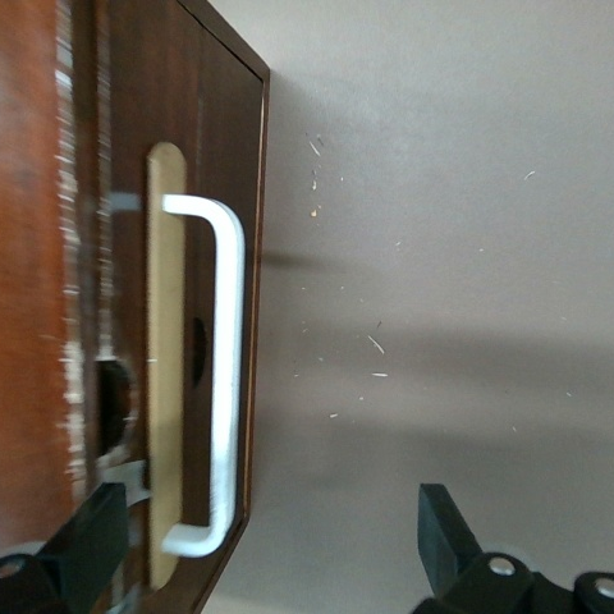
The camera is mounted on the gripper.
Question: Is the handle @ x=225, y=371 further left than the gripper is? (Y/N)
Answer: Y

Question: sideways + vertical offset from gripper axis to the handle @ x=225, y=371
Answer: It's 2.2 centimeters left and 3.4 centimeters up in the gripper's frame.

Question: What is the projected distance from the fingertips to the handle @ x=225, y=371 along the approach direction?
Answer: Roughly 4.4 centimeters ahead of the tips.

